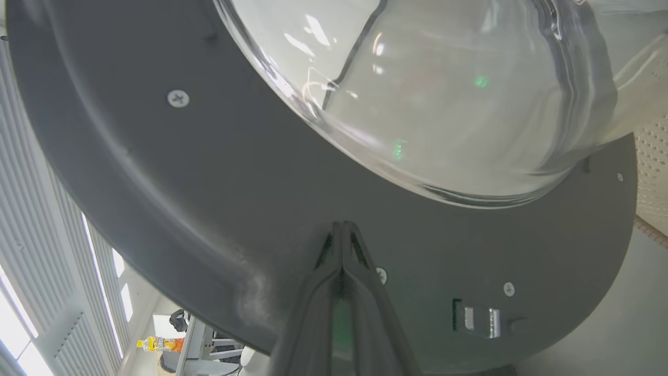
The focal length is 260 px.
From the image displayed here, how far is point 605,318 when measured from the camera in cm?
40.0

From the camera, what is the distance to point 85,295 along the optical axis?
138.1cm

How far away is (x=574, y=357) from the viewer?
41.0 centimetres

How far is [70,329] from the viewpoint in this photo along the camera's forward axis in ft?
4.184

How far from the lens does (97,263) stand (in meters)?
1.465

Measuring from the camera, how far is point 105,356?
143.0cm

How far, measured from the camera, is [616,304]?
1.288 feet

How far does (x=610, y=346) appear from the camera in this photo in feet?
1.235

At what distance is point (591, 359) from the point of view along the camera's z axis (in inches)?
15.26
